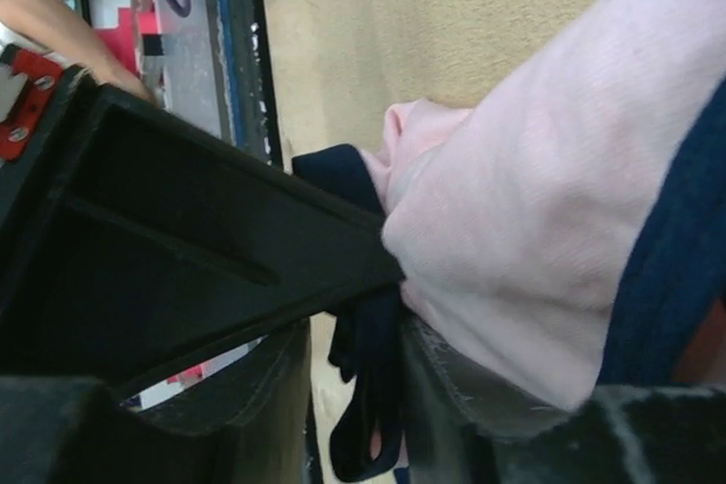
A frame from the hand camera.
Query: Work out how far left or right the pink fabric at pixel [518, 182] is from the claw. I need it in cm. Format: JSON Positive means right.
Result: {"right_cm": 2.5}
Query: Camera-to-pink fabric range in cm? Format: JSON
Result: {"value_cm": 8.1}
